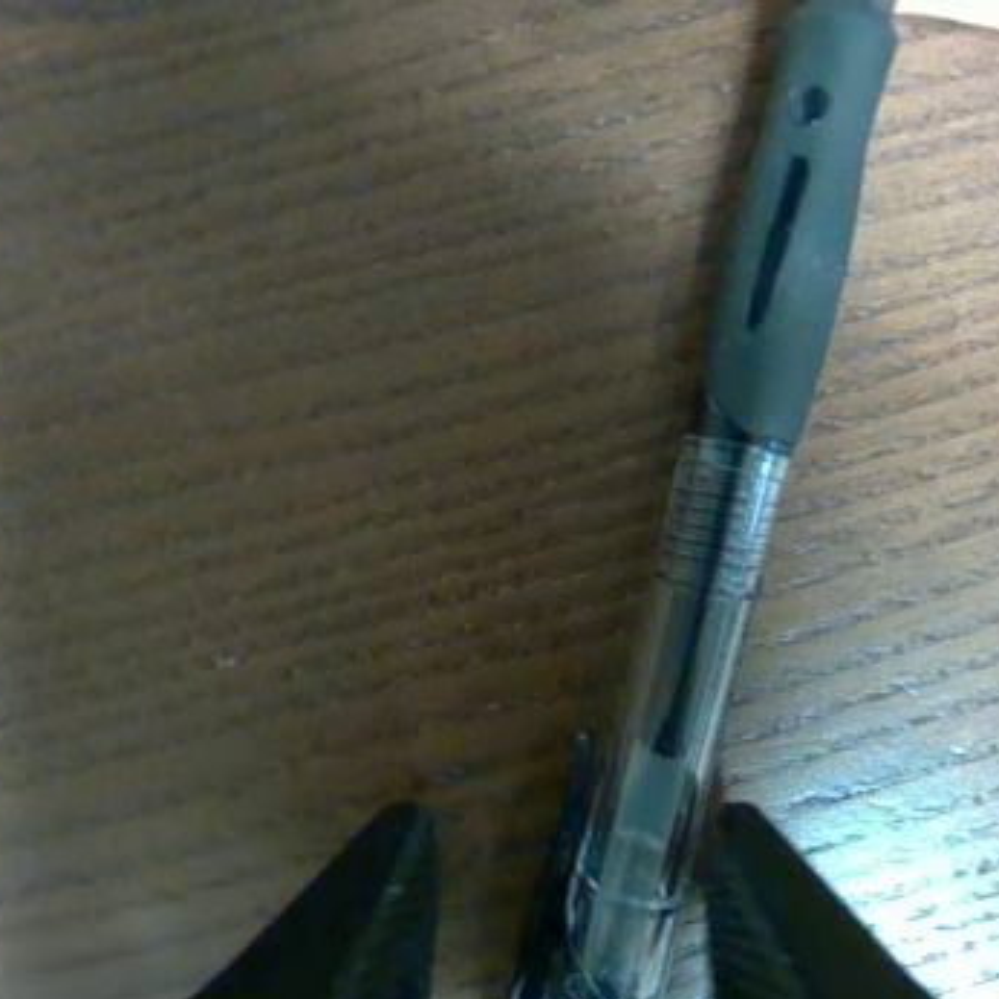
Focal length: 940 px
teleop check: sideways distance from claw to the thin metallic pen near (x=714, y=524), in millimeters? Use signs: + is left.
-16
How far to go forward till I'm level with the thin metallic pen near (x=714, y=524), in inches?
0.5
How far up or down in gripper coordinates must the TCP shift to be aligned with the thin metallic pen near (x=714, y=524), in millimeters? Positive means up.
31
